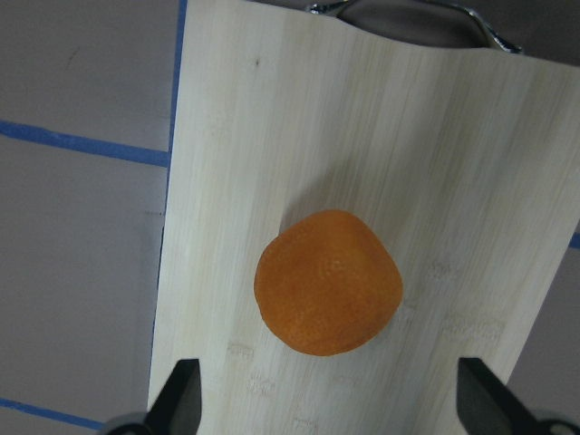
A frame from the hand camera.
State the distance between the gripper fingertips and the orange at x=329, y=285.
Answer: approximately 0.045 metres
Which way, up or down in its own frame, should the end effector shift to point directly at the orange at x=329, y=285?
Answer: up
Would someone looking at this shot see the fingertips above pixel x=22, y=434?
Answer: yes
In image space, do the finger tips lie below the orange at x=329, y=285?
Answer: yes
